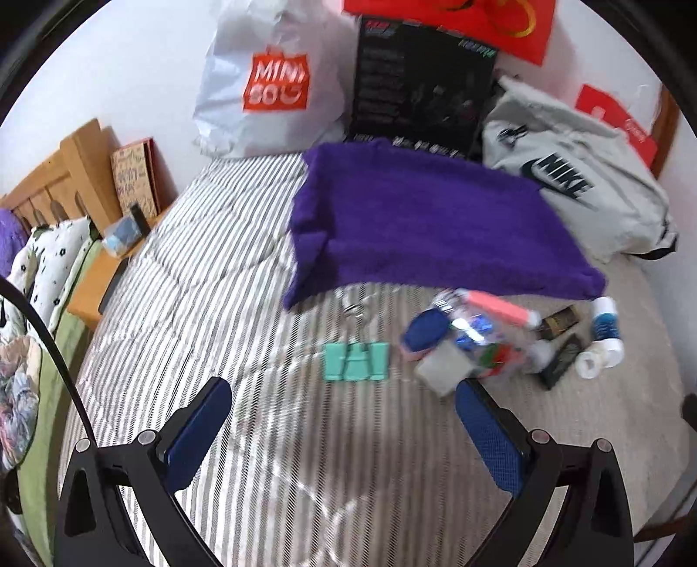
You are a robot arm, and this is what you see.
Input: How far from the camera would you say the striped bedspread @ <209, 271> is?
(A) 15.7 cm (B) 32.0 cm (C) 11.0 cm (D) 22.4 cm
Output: D
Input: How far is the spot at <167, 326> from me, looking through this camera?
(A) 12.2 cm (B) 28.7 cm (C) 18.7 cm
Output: C
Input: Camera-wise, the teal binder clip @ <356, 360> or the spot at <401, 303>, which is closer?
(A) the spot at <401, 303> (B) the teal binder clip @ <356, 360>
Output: B
